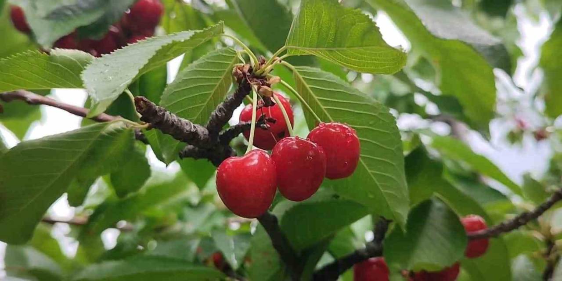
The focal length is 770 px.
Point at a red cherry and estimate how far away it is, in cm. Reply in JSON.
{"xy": [247, 183], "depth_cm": 25.5}
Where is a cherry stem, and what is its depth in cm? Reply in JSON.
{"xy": [253, 120], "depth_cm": 27.2}
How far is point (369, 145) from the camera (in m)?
0.31
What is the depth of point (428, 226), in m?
0.35
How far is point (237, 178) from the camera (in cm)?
25.6
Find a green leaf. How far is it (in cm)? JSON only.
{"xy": [372, 138], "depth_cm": 31.3}
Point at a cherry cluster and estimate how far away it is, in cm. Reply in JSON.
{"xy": [285, 161], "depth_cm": 26.5}
